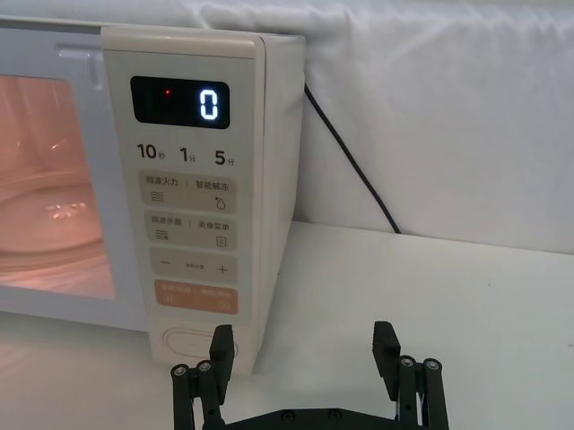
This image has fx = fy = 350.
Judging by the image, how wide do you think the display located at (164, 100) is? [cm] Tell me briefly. The physical width of the display located at (164, 100) comes out to 2.3 centimetres.
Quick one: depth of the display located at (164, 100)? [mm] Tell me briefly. The distance from the camera to the display located at (164, 100) is 184 millimetres.
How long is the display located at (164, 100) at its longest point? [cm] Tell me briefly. The longest measurement of the display located at (164, 100) is around 5.2 centimetres.
